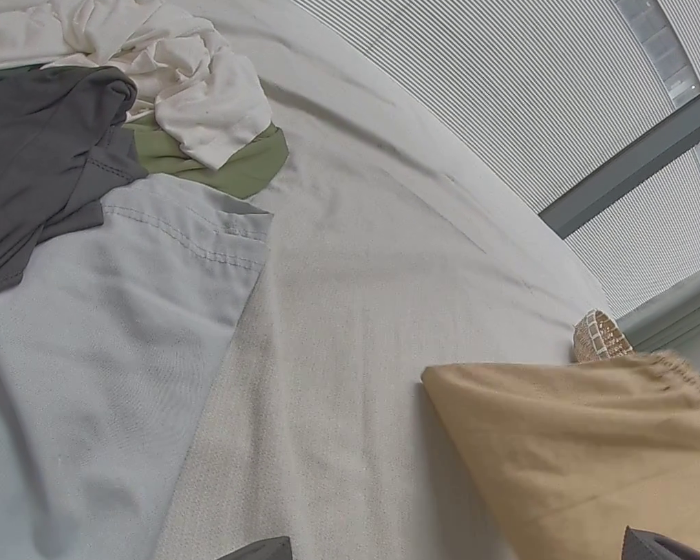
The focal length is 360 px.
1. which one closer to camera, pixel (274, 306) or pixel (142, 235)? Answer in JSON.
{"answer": "pixel (142, 235)"}
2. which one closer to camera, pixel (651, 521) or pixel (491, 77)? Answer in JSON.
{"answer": "pixel (651, 521)"}
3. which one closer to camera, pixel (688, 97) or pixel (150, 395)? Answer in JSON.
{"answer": "pixel (150, 395)"}
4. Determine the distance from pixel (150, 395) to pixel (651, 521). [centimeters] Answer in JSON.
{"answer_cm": 28.6}
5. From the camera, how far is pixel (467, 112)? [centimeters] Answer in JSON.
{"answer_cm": 117.0}
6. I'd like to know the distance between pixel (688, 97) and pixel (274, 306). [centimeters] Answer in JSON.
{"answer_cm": 163.5}
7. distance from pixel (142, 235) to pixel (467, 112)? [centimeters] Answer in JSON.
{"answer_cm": 121.9}
